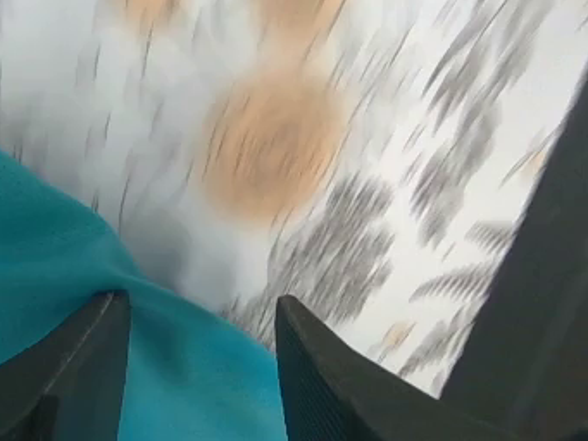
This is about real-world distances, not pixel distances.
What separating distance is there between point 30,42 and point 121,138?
0.096 feet

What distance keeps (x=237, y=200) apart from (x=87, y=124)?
46mm

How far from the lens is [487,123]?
213 mm

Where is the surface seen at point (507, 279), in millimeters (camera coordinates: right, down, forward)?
(76, 22, 256)

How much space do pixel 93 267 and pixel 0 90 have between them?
0.042m

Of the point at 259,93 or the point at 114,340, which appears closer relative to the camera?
the point at 114,340

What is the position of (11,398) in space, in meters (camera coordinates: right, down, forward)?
(-0.036, 0.023, 0.082)

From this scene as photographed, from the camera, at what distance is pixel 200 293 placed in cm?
18.0

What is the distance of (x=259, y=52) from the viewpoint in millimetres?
159

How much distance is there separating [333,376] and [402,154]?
0.113 m

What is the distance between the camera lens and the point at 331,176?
188 millimetres

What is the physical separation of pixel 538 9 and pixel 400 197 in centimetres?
6.6

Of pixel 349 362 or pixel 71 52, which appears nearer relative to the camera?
pixel 349 362

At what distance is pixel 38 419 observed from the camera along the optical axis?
7.6cm

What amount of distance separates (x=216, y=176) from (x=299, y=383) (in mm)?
71

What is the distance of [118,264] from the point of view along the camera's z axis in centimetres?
15.2

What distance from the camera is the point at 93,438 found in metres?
0.106

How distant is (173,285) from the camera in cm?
17.4

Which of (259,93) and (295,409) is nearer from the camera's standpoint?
(295,409)

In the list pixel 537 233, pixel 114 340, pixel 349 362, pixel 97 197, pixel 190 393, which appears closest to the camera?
pixel 349 362

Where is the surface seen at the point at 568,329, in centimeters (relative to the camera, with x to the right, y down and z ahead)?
(11.2, 4.5, 29.6)

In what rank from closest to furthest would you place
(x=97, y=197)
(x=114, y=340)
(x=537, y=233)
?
(x=114, y=340), (x=97, y=197), (x=537, y=233)

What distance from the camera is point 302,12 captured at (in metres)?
0.161
